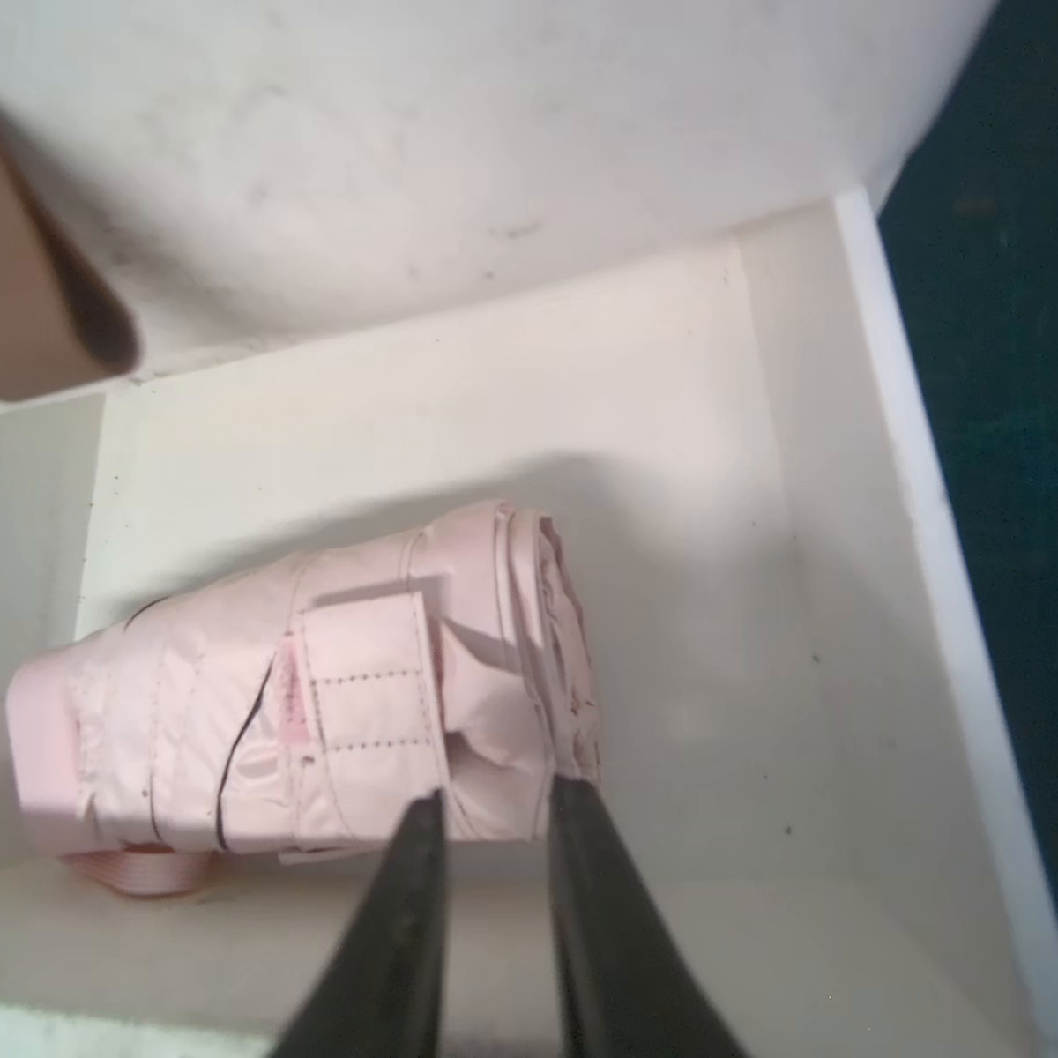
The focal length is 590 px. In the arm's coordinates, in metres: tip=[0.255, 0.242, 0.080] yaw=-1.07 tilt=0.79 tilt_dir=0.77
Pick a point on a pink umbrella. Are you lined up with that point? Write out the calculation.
Pink umbrella: pixel (280, 714)
Where the gripper would land if lowered vertically: (509, 823)
Gap right in the picture ~ -0.048 m
Gap up in the picture ~ 0.017 m
Picture right, in the arm's axes = (cos(yaw), sin(yaw)) = (cos(-1.07), sin(-1.07)) = (0.480, -0.877)
Picture up, in the arm's axes = (-sin(yaw), cos(yaw)) = (0.877, 0.480)
Move = gap right * picture right + gap up * picture up = -0.048 * (0.480, -0.877) + 0.017 * (0.877, 0.480) = (-0.008, 0.050) m
Goal = tip + move = (0.255, 0.242) + (-0.008, 0.050) = (0.247, 0.292) m
Length of the move = sqrt((-0.008)**2 + 0.050**2) = 0.051 m
Lined up (within 0.02 m)? 0.051 >= 0.02, so no
